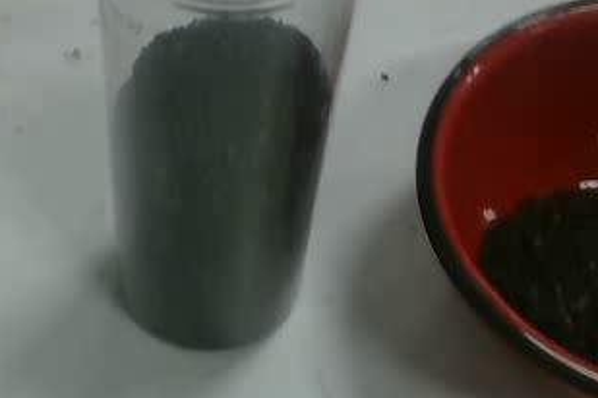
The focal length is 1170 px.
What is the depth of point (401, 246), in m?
0.413
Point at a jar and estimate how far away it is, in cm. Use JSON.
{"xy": [229, 113], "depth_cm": 28.8}
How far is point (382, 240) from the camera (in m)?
0.414
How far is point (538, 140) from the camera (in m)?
0.402
